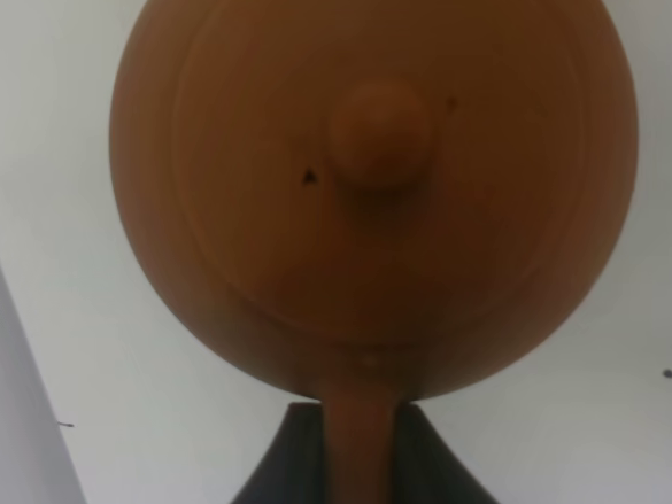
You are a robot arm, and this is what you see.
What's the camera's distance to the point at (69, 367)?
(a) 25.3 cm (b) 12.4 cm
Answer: (a) 25.3 cm
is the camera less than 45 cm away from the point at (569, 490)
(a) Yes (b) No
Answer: (a) Yes
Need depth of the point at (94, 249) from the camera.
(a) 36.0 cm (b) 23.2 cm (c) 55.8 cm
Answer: (b) 23.2 cm
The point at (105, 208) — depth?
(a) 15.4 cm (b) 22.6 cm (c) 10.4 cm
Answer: (b) 22.6 cm
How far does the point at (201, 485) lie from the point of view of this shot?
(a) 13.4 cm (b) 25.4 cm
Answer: (b) 25.4 cm
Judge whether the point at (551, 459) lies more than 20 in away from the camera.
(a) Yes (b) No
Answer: (b) No
